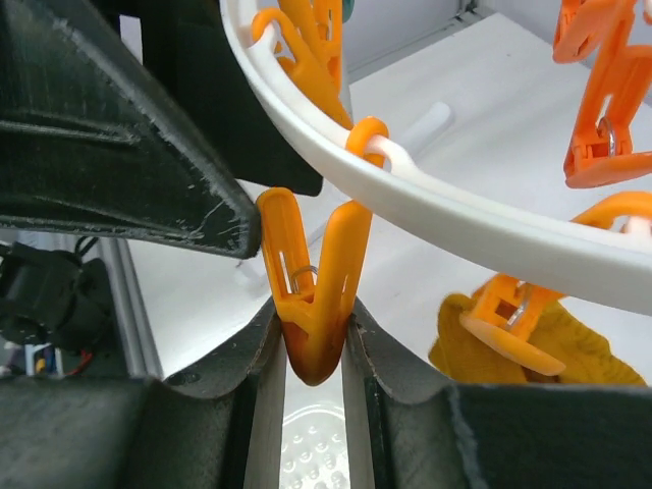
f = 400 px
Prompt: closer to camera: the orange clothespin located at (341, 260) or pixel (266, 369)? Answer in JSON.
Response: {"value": "pixel (266, 369)"}

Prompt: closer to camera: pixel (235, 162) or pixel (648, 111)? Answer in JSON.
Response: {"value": "pixel (235, 162)"}

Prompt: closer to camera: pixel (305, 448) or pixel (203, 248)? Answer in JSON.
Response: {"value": "pixel (203, 248)"}

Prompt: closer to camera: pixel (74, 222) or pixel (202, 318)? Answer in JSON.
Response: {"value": "pixel (74, 222)"}

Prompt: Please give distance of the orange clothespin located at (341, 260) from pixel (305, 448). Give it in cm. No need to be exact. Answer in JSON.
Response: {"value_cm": 33}

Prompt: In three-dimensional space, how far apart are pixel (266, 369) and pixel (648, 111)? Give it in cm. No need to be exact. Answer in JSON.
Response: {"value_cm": 65}

